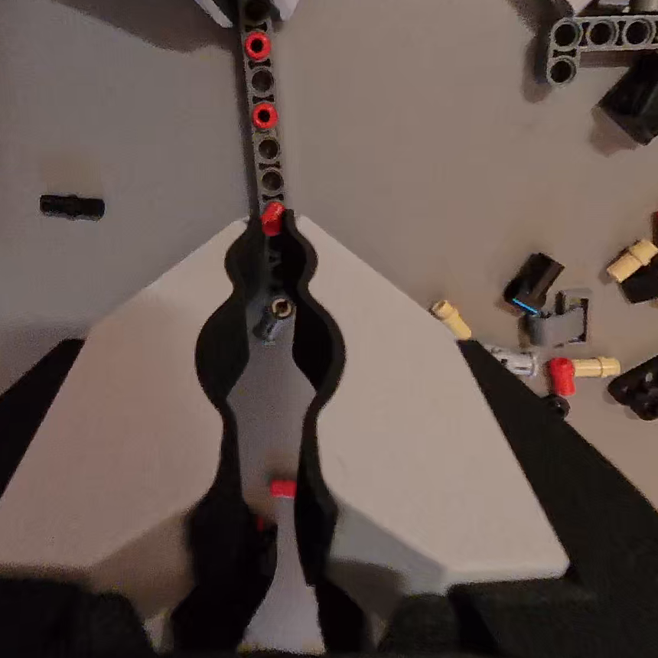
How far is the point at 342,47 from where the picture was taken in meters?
0.147

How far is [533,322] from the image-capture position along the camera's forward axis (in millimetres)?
172

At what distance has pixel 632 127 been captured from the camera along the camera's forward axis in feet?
0.499

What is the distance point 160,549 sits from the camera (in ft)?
0.220

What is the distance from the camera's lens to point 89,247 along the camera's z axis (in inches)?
6.42

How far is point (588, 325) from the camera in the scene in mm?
179
